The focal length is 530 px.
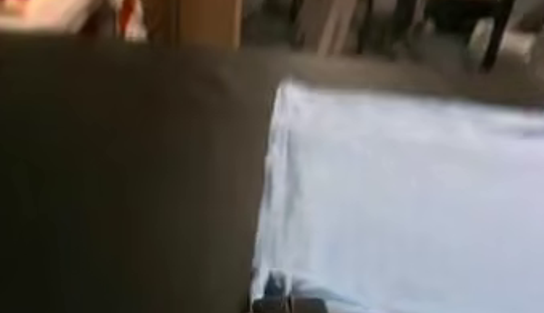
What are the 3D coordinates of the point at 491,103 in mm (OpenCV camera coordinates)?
(254, -61, 613)

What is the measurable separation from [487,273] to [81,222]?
282 mm

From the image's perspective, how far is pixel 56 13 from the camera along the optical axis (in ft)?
2.56

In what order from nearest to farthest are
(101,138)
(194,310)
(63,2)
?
1. (194,310)
2. (101,138)
3. (63,2)

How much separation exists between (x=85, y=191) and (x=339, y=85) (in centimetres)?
32.4

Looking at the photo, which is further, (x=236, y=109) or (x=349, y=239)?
(x=236, y=109)

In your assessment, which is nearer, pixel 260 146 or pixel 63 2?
pixel 260 146

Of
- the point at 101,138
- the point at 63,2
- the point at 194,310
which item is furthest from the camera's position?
the point at 63,2

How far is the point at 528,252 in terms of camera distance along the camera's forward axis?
380mm

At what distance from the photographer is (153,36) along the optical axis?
2061 millimetres

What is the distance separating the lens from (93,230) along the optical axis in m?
0.36

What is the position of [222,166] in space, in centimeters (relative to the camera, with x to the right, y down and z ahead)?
(-4.2, 0.9, 44.2)

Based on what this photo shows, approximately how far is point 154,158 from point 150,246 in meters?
0.11

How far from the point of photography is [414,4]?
2365mm

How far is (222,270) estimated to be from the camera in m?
0.34

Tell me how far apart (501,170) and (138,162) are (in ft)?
1.05

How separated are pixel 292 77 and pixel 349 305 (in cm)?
34.5

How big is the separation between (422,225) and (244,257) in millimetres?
141

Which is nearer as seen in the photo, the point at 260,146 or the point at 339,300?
the point at 339,300

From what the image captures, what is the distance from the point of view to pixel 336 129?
0.52 meters

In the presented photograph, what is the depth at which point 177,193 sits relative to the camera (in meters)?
0.40

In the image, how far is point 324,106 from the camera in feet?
1.82

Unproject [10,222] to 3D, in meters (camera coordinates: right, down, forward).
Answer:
(-0.179, 0.045, 0.356)
